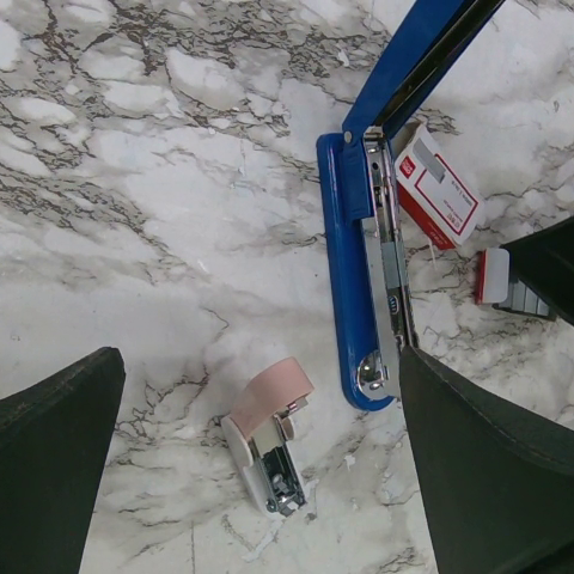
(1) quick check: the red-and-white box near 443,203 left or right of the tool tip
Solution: right
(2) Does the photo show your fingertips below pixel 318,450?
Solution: no
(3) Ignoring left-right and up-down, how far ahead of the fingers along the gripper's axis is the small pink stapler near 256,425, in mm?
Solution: about 14 mm
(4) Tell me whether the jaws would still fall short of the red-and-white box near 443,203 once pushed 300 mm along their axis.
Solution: no
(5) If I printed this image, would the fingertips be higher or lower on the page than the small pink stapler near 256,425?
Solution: higher
